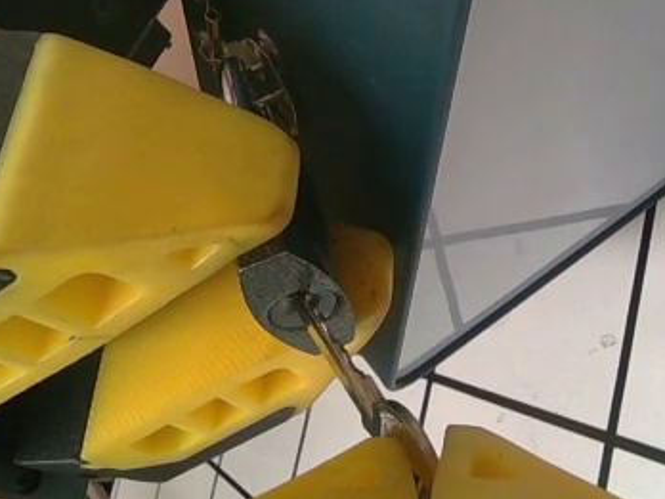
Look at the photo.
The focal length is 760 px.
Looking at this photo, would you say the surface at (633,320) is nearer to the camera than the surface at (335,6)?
No.
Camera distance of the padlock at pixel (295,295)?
About 4 inches.
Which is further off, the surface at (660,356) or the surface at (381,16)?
The surface at (660,356).
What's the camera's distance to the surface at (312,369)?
About 5 inches.
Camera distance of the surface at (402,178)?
About 5 inches.
